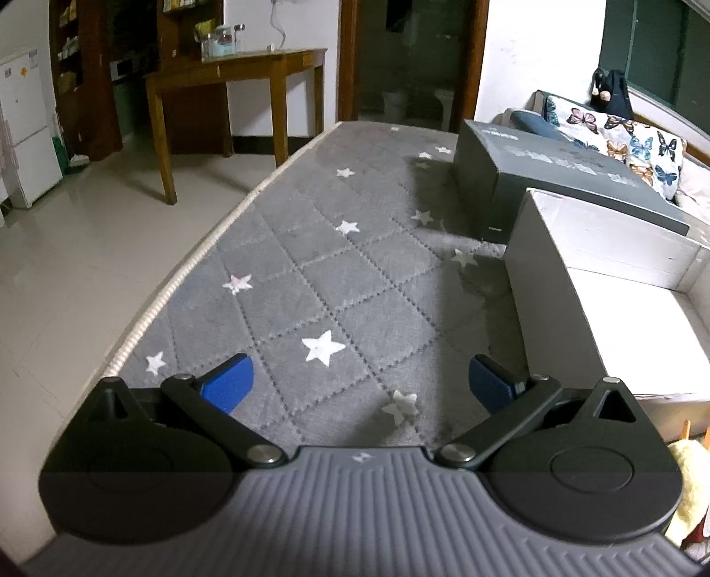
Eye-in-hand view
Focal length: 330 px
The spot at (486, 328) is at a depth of 21 centimeters.
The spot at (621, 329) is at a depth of 21 centimeters.
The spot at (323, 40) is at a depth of 164 centimeters.
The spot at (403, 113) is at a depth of 321 centimeters.
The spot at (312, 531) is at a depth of 4 centimeters.
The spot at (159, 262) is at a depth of 128 centimeters.
